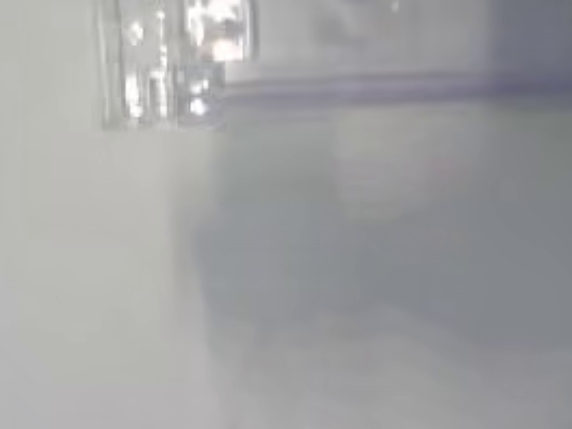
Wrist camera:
**Question:** what depth is the point at (137,44) at
**Answer:** 22.2cm.

**Question:** How distant is the point at (137,44) from the point at (557,393)?
**Answer:** 11.6cm.

**Question:** For the log: distance between the point at (180,414) and the point at (183,92)?
**Answer:** 7.3cm.

**Question:** Estimate depth: the point at (557,393).
**Answer:** 23.2cm.

